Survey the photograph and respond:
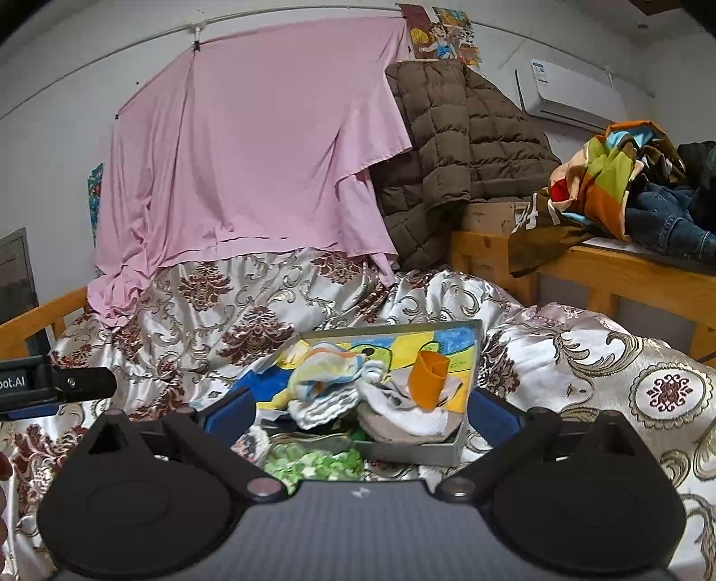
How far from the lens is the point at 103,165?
988 mm

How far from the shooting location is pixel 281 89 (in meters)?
1.052

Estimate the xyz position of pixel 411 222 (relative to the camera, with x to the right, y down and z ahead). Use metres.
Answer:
(0.134, -0.239, 0.868)

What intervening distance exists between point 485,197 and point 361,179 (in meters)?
0.354

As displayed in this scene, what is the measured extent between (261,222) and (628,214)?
1053mm

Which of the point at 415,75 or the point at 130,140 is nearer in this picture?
the point at 415,75

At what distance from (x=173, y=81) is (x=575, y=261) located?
151.5cm

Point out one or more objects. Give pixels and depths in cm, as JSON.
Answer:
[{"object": "wooden shelf", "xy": [627, 264], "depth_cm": 33.7}, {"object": "pink sheet", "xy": [251, 148], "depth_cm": 107.3}, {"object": "orange cloth", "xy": [430, 375], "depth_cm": 35.7}, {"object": "patterned satin bedspread", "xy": [581, 352], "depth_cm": 29.4}, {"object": "striped sock", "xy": [331, 362], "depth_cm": 36.4}, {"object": "shallow grey tray", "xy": [475, 352], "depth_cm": 46.3}]

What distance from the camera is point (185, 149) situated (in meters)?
1.031

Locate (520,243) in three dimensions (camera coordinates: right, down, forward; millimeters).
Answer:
(285, -122, 544)

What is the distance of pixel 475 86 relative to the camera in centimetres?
85.6

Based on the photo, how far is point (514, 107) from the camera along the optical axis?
846mm

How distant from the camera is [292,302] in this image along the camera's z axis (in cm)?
75.6

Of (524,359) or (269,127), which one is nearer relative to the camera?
(524,359)

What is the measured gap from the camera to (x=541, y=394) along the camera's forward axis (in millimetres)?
325

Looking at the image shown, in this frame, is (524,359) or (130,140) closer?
(524,359)

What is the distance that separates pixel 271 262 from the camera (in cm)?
87.1

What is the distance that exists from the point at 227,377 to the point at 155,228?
2.551 feet
